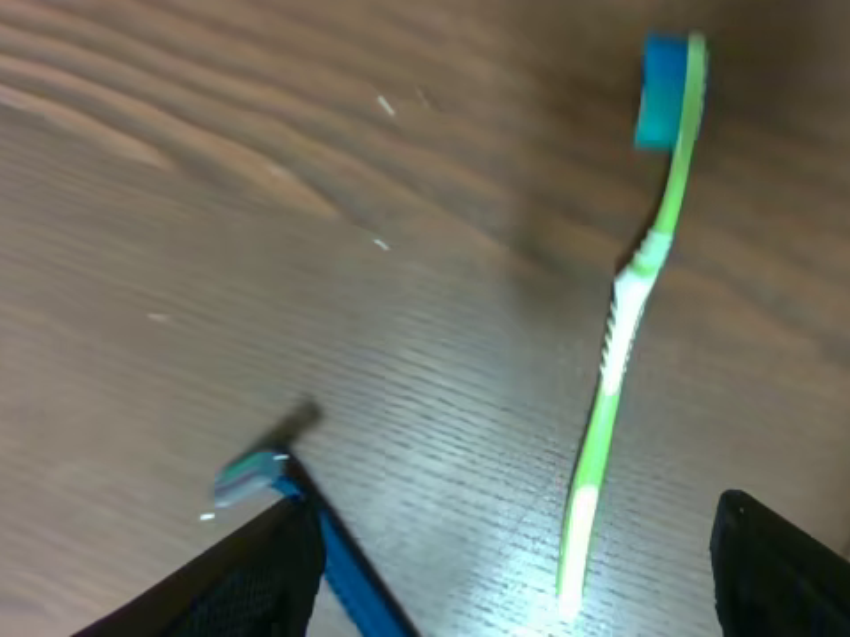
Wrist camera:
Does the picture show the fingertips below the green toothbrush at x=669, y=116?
Yes
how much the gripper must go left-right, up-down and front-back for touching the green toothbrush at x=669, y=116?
Right: 4.9cm, then up: 5.2cm, then forward: 10.4cm
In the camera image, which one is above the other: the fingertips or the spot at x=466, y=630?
The fingertips
